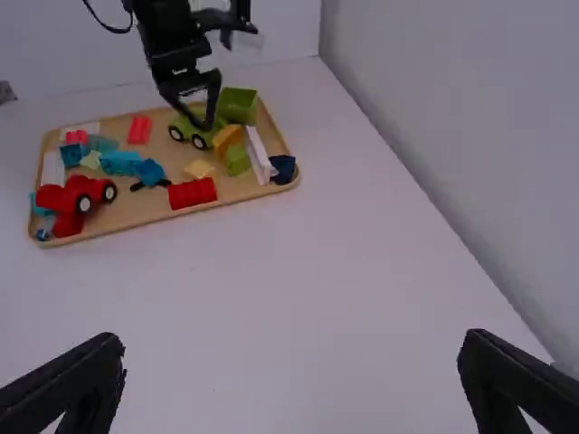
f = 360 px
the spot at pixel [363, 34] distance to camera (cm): 65.0
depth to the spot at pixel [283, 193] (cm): 52.6
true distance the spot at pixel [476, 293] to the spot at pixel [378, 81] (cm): 40.3
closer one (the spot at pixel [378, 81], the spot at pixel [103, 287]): spot at pixel [103, 287]
